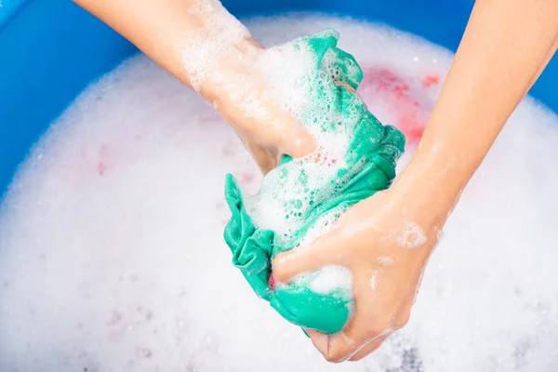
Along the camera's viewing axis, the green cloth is 817mm out.
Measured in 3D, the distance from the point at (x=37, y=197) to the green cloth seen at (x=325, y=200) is 428mm.
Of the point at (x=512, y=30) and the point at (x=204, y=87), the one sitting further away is the point at (x=204, y=87).
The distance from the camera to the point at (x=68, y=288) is 1074mm.
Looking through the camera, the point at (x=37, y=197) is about 1083mm away.
